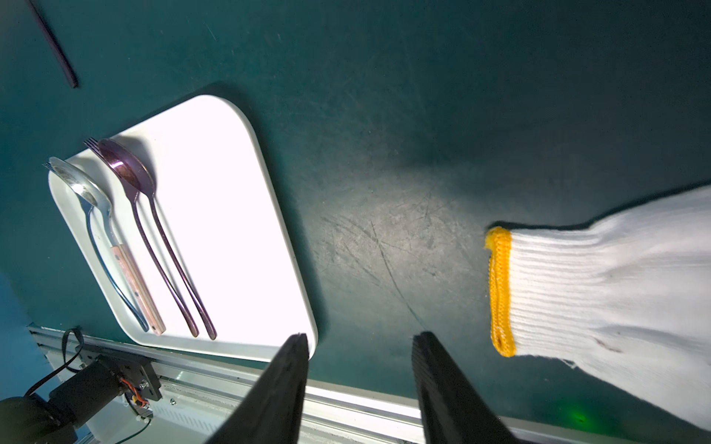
Question: Check which of the point at (530, 425) and the point at (174, 406) is farther from the camera.
Answer: the point at (174, 406)

Question: From where this photo was taken, how far away is the point at (237, 17)?
Answer: 16.3 centimetres

Question: Next: the point at (233, 87) or the point at (206, 206), which is closer to the camera?
Answer: the point at (233, 87)

Question: What's the distance from my viewpoint to the point at (238, 273)?
Answer: 23.3 centimetres

Question: Depth of the point at (117, 373) from the viewer?
Answer: 37.7 centimetres

Question: Roughly how far is the point at (237, 17) from the point at (206, 206) in the actual scene?
Answer: 13.8 centimetres

Question: Estimate the distance that separates the point at (233, 87) and the point at (174, 406).
Answer: 43.4 centimetres

